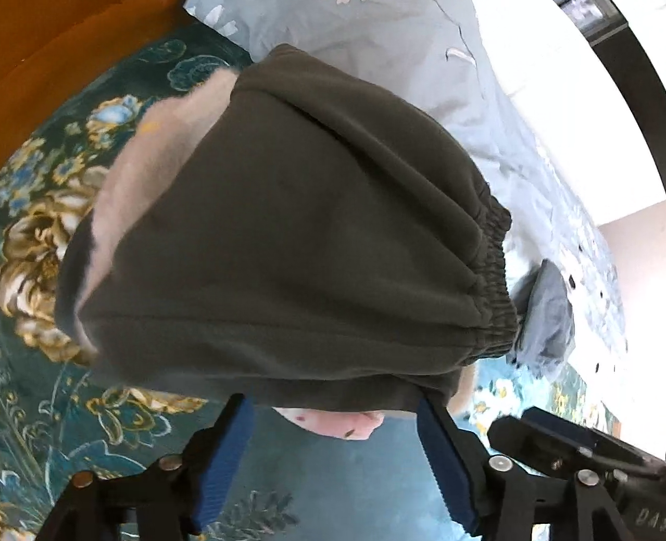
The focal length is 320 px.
Find the depth of point x=554, y=356. In centimetres, please. -> 55.2 centimeters
How far back from the lens is point x=571, y=328 (centimetres)? -> 54.9 centimeters
What's the range from the camera to point x=264, y=473 (centimetres)? -> 31.0 centimeters
what depth is point x=565, y=405 at
In centimetres, please. -> 64.8 centimeters
Point x=67, y=379 and point x=516, y=288: which is further from the camera? -> point x=516, y=288
How far is it from point x=242, y=533 over to point x=67, y=379 (centimetres)? -> 26.8 centimeters
